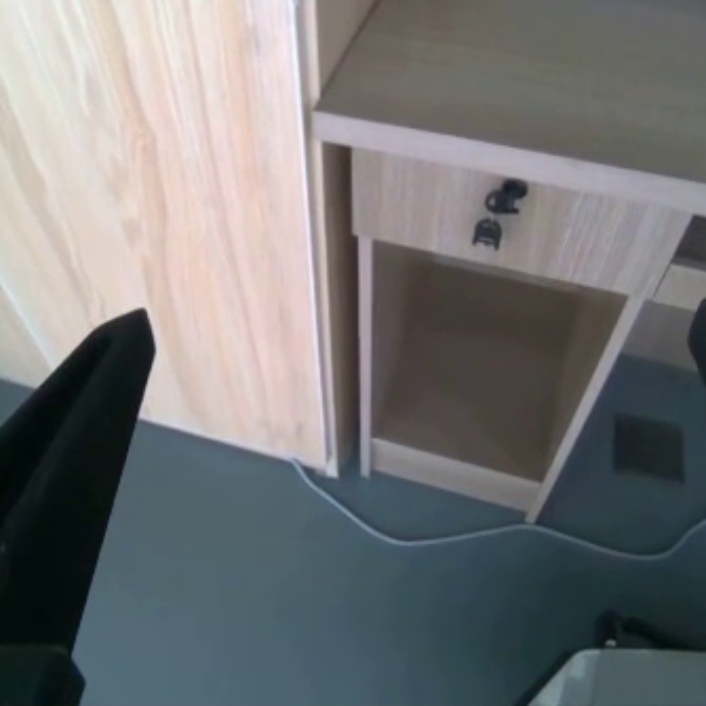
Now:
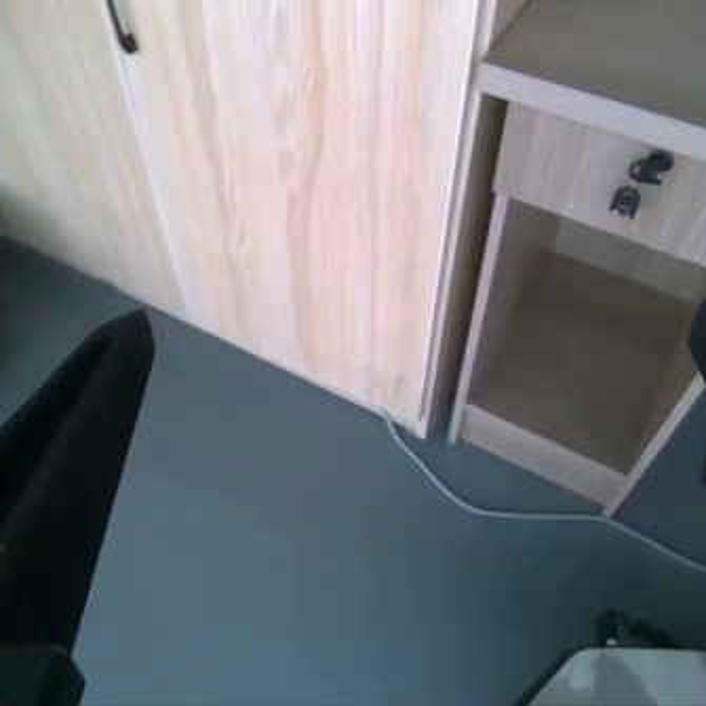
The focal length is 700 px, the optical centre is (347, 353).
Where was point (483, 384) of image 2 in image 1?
[385, 417]
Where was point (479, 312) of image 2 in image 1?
[366, 352]
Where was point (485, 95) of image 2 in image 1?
[326, 144]
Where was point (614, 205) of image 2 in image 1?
[477, 237]
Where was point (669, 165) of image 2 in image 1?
[523, 192]
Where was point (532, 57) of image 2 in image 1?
[366, 100]
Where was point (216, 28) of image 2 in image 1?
[23, 102]
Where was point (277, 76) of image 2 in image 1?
[101, 146]
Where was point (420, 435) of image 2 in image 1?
[332, 474]
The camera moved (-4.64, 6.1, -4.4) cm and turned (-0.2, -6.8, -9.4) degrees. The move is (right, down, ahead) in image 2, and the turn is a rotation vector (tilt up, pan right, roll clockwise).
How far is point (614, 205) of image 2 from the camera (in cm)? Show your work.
In image 1: (477, 237)
Lens distortion: small
Corrected for the turn = (477, 237) rotated by (0.2, 6.8, 9.4) degrees = (583, 261)
Disparity in y = 261 - 205 = 56 px
Pixels from centre = 261 - 353 = -92 px
Depth = (focal length * move down - pixels from centre * move ahead) / disparity = (700 * 6.1 - (-92) * (-4.4)) / 56 = (4270 - 404.8) / 56 = 3865.2 / 56 = 69.0 cm
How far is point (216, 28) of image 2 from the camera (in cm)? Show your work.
In image 1: (23, 102)
Lens distortion: small
Corrected for the turn = (23, 102) rotated by (0.2, 6.8, 9.4) degrees = (161, 69)
Disparity in x = 161 - 216 = -55 px
Pixels from centre = 161 - 347 = -186 px
Depth = (focal length * move right - pixels from centre * move ahead) / disparity = (700 * (-4.64) - (-186) * (-4.4)) / (-55) = (-3248 - 818.4) / (-55) = -4066.4 / (-55) = 73.9 cm
